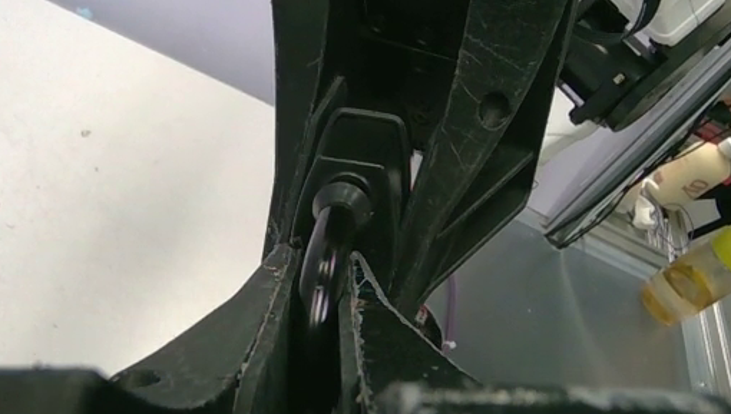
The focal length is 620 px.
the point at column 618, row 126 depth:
47.6 centimetres
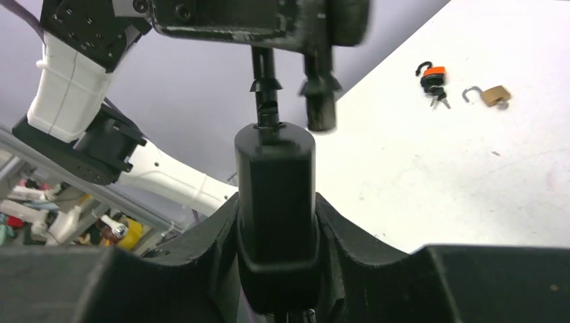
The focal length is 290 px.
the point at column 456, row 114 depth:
55.3 centimetres
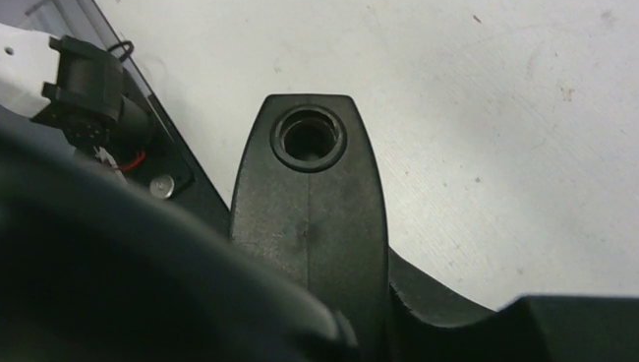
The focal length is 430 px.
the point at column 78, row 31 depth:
58.3 centimetres
